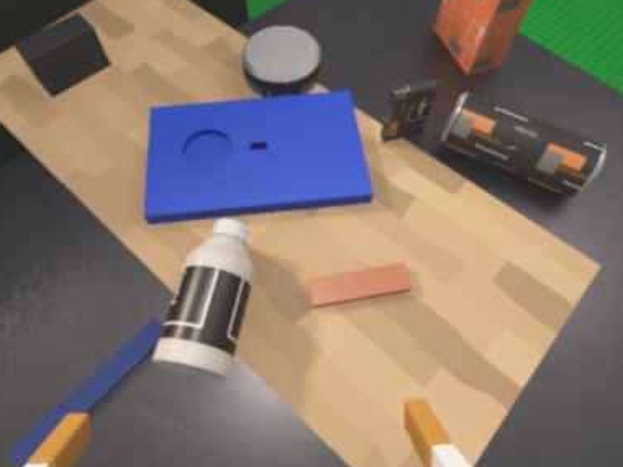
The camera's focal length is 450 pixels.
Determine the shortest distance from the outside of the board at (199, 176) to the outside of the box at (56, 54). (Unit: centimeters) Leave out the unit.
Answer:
10.0
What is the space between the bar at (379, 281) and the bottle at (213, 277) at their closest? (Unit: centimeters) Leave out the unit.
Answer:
4.6
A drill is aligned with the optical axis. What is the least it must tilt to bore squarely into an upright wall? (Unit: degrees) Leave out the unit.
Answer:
63
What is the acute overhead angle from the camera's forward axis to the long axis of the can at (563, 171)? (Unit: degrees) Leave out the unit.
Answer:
63
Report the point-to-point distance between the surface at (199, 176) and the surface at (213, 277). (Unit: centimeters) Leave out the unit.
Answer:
12.8
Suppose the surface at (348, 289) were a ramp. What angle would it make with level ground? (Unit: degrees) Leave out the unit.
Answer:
1
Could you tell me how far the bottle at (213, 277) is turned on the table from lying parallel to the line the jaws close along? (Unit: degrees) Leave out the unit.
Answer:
76
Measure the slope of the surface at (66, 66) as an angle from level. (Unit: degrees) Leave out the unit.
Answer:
90
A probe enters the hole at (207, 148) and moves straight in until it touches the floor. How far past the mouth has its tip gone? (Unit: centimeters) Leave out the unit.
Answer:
0.7
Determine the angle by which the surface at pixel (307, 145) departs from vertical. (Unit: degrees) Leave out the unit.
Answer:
90
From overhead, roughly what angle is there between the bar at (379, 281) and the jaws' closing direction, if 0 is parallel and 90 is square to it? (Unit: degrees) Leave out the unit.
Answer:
8
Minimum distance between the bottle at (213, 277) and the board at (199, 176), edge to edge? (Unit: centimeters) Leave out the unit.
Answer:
2.4
